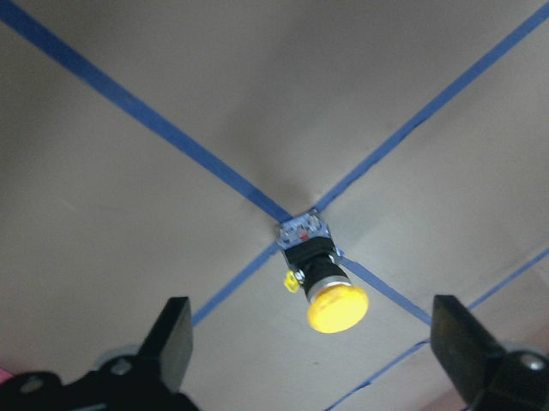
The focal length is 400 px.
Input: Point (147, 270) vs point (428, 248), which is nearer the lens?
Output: point (147, 270)
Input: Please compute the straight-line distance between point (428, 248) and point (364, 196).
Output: 9.6 centimetres
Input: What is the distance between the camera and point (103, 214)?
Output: 24.5 centimetres
